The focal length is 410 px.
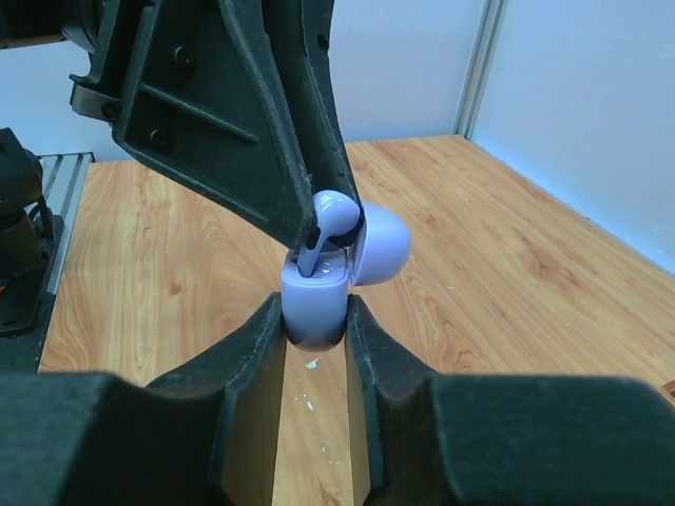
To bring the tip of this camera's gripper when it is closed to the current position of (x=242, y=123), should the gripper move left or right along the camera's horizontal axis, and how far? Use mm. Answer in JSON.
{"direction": "left", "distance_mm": 23}

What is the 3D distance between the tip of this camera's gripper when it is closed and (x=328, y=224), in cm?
3.9

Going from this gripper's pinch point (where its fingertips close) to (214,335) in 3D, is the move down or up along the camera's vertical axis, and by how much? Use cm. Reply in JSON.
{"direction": "down", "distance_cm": 6.2}

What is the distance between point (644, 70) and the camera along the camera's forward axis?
0.543m

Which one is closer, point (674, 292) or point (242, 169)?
point (242, 169)

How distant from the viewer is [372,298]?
447 millimetres

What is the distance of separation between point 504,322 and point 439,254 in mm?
123

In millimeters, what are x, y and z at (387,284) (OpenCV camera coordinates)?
(60, 39, 468)

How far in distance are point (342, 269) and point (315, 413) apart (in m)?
0.244

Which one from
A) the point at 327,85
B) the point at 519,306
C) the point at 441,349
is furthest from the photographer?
the point at 519,306

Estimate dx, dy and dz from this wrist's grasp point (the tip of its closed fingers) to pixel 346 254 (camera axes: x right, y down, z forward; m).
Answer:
(0.010, -0.018, -0.018)

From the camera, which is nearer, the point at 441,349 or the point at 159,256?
the point at 441,349

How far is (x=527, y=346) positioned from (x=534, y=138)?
0.471 meters

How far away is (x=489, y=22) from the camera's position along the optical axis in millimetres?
766

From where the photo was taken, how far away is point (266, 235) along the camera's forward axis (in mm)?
527

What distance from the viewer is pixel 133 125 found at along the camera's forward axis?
0.141 metres

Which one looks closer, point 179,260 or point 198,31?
point 198,31

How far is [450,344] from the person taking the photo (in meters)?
0.402

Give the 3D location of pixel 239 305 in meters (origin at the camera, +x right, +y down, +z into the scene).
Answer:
(-0.098, 0.057, 0.425)

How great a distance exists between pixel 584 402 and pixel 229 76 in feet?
0.434

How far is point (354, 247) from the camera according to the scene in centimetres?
12.9

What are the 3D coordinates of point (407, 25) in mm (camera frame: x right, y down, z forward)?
(133, -407, 738)

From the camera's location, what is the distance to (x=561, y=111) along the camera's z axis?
67.1 centimetres

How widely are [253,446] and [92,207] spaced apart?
1.883ft

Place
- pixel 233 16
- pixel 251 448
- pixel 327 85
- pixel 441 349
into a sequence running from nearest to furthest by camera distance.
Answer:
pixel 251 448
pixel 233 16
pixel 327 85
pixel 441 349

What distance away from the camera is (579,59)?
627mm

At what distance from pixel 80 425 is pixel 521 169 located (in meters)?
0.843
